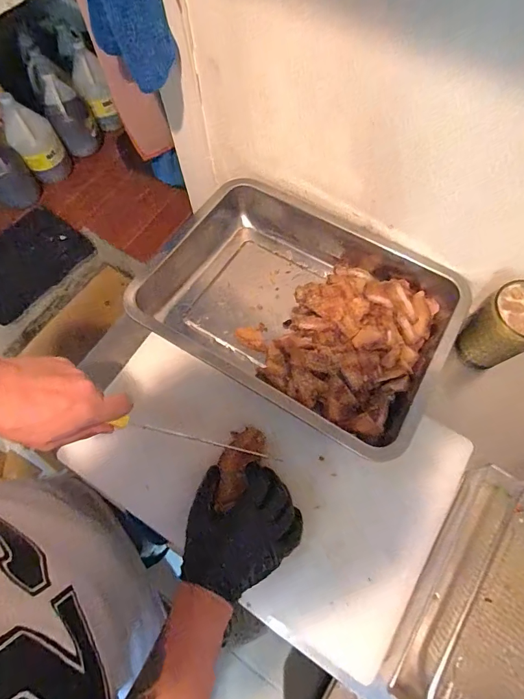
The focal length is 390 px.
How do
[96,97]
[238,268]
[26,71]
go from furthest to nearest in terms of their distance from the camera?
1. [96,97]
2. [26,71]
3. [238,268]

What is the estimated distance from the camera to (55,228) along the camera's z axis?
1197 millimetres

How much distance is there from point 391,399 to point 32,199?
136.6cm

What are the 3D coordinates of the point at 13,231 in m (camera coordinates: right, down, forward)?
(-0.811, -0.387, 1.274)

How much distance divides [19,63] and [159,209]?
1.793ft

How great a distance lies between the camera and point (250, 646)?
102.6 cm

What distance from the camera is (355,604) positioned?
1.428ft

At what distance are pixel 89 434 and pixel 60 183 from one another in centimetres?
120.8

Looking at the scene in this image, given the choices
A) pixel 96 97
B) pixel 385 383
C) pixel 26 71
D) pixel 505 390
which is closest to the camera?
pixel 385 383

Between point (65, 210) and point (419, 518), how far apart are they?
1392 millimetres

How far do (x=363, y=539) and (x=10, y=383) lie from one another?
1.338 ft

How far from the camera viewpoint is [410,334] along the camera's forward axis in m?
0.50

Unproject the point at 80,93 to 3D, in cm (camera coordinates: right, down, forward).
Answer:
(-58.9, -83.1, 126.5)

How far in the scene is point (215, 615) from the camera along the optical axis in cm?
39.7

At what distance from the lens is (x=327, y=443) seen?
1.599ft

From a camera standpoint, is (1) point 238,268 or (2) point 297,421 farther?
(1) point 238,268

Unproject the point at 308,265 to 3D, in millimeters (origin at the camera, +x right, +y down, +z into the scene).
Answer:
(72, -130, 603)

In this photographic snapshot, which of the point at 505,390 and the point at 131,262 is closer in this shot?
the point at 505,390

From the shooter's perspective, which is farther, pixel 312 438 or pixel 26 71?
pixel 26 71

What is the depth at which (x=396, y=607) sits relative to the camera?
439 millimetres

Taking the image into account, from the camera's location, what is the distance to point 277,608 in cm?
43.7

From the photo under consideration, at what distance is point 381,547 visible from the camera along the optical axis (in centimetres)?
45.4

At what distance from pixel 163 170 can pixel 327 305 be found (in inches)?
41.77
